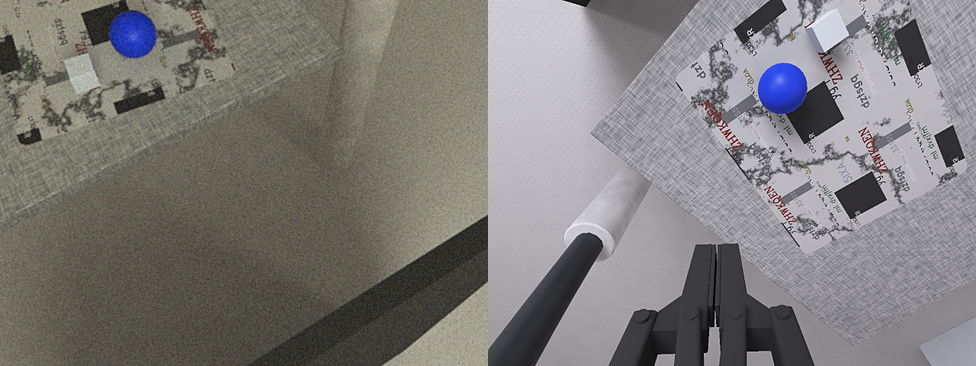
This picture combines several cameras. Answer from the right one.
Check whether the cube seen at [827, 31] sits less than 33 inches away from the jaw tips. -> yes
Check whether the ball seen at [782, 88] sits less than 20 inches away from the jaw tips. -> yes
